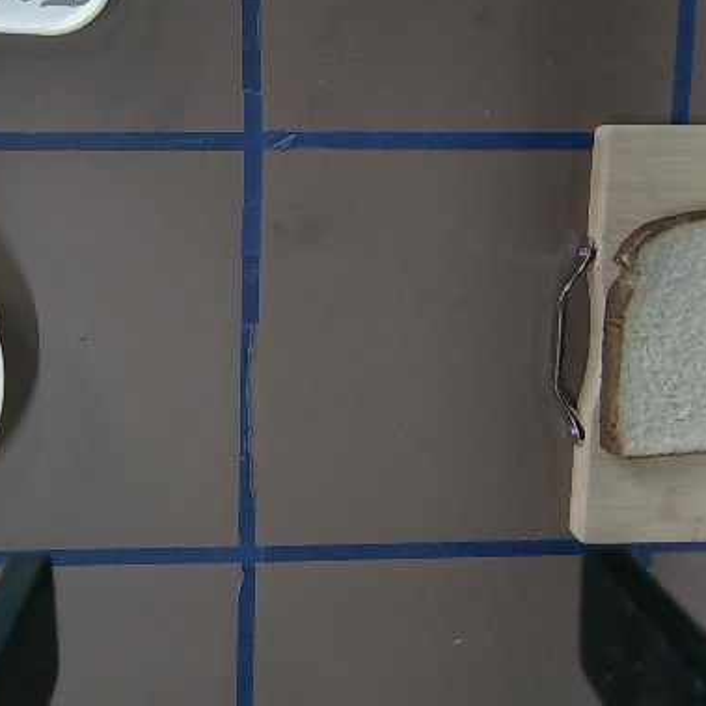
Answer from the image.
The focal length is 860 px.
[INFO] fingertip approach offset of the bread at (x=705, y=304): 306 millimeters
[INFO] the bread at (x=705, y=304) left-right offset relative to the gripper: 234 millimeters to the right
